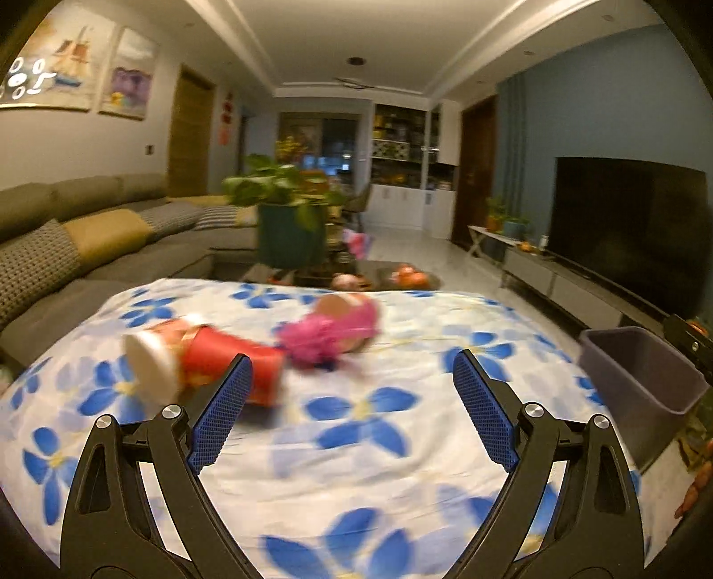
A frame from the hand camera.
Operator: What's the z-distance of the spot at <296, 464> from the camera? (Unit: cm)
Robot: Approx. 16.7 cm.
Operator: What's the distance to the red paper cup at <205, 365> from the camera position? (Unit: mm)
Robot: Approx. 182 mm.
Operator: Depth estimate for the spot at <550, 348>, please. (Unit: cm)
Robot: Approx. 30.5 cm.
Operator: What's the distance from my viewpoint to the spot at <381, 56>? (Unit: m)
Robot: Approx. 2.679 m.
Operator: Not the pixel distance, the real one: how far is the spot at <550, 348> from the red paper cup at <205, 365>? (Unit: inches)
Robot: Approx. 16.3 in.
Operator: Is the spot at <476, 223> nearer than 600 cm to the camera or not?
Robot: Yes.
